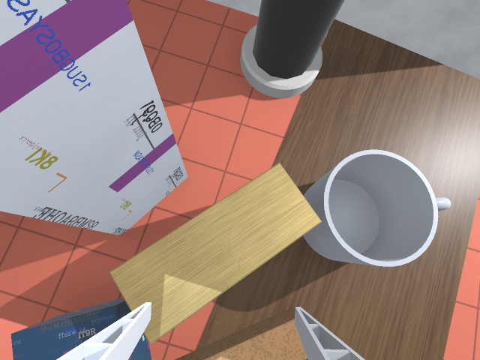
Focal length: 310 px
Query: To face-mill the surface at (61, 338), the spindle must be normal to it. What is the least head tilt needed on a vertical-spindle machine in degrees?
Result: 0 deg
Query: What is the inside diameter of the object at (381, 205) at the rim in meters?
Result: 0.08 metres
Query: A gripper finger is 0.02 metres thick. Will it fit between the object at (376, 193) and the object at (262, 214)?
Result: nope
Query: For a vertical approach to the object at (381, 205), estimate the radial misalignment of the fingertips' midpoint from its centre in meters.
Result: 0.14 metres
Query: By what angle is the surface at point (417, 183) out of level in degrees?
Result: 89 deg
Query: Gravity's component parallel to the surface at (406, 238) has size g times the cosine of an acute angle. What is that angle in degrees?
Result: 1 deg
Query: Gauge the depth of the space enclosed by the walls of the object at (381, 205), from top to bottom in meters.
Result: 0.08 metres
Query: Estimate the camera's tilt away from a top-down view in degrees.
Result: 15 deg
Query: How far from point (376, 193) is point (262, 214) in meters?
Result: 0.16 metres
